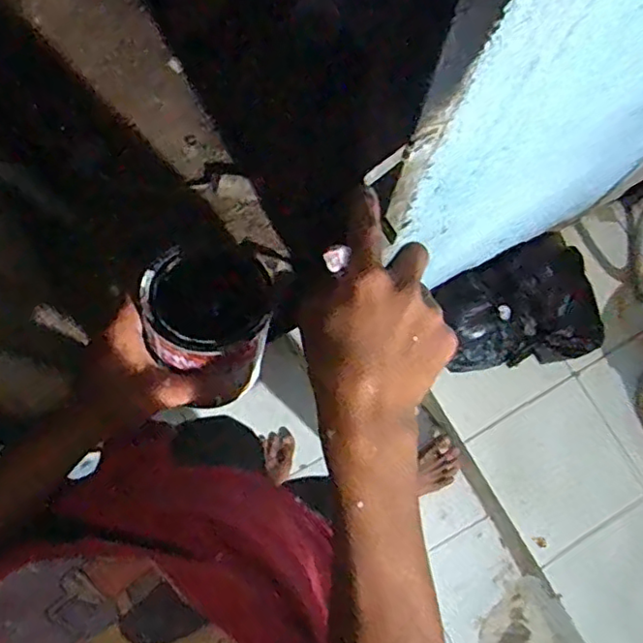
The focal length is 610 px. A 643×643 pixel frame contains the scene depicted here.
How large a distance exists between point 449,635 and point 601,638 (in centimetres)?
32.2

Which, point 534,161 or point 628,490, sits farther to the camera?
point 628,490

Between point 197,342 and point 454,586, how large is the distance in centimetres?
113.3

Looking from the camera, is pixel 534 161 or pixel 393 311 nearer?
pixel 393 311

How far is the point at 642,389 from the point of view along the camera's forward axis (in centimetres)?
133.3

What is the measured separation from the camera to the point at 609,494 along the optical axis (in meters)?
1.320

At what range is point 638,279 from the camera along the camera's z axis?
4.567 ft

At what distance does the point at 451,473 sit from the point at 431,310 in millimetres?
1032

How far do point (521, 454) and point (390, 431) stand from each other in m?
1.136

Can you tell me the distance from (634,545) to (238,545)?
3.891 feet

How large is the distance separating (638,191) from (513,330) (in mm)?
460

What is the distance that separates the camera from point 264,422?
1.412 meters

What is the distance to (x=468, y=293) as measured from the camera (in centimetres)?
128.2

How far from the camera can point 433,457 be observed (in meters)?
1.338

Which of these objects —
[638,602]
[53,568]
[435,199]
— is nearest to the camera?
[53,568]

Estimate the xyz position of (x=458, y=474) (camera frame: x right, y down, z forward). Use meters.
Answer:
(0.304, 0.341, 1.358)

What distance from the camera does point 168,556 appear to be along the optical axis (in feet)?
1.385

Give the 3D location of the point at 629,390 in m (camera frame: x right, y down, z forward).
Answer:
(0.675, 0.152, 1.338)

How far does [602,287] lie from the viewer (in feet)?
4.709

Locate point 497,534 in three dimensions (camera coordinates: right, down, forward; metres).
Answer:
(0.396, 0.480, 1.379)

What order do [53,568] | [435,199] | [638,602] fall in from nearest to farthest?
[53,568], [435,199], [638,602]

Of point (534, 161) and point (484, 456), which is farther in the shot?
point (484, 456)

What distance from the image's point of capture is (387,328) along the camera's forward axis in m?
0.377
